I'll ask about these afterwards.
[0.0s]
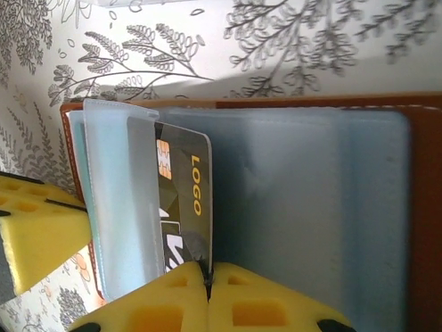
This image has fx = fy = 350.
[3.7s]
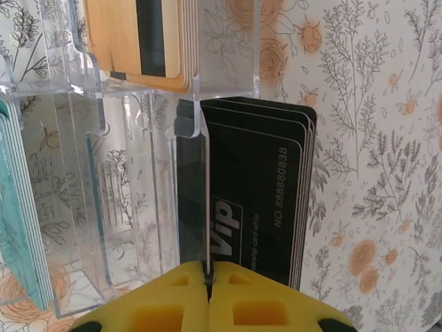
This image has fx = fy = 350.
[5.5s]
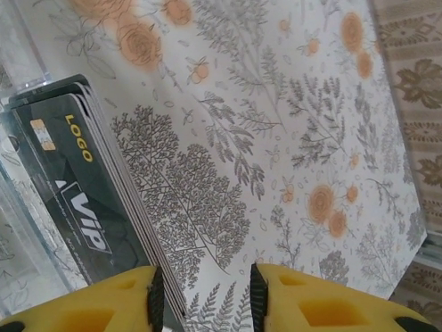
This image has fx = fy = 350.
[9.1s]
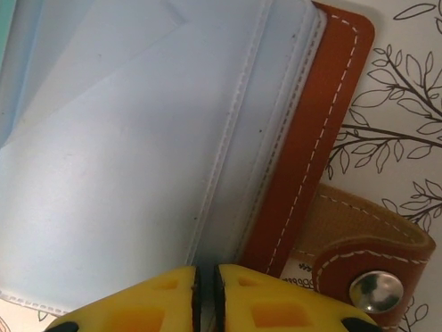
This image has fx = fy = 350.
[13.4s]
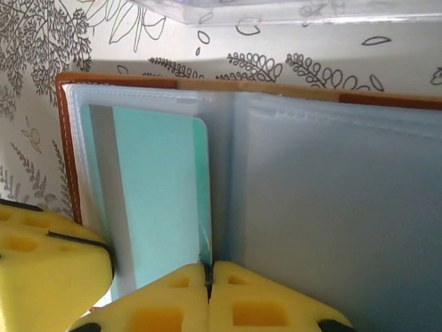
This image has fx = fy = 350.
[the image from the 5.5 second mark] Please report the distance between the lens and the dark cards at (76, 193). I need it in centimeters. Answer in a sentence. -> I'd say 11.6 centimetres.
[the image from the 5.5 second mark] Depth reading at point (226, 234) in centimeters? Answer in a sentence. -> It's about 29.1 centimetres away.
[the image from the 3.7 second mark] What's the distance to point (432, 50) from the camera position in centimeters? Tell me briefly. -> Roughly 32.4 centimetres.
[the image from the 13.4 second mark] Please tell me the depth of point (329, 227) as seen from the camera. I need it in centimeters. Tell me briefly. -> Approximately 7.2 centimetres.
